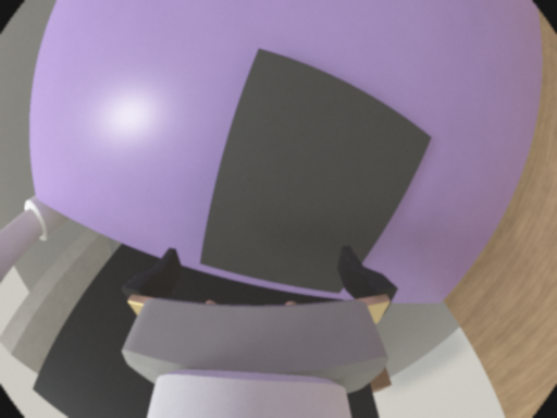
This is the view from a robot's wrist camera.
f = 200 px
**Question:** Is the spot at <96, 253> or the box seen at <306, 175> the nearer one? Reply in plain English.
**Answer:** The box seen at <306, 175> is closest.

**Question:** The spot at <185, 94> — depth? Reply in plain English.
**Answer:** Maybe 16.0 cm.

**Question:** How far back from the lens is the spot at <299, 108>? Reply in plain English.
**Answer:** The camera is 14.9 cm from the spot at <299, 108>.

**Question:** Which is at less depth: the spot at <231, 269> or the spot at <108, 256>? Reply in plain English.
**Answer:** The spot at <231, 269> is the nearer one.

**Question:** Please determine how far apart the box seen at <306, 175> and the spot at <108, 256> are. Reply in plain English.
**Answer:** Straight line: 162.0 cm.

**Question:** Depth to the spot at <283, 113>, please. Reply in plain English.
**Answer:** It's about 15.1 cm away.

**Question:** How far is it from the spot at <299, 108> over to the spot at <96, 253>? Reply in plain English.
**Answer:** ~150.0 cm

**Question:** For this image, determine the depth of the spot at <314, 246>. Reply in plain English.
**Answer:** 21.2 cm or so.

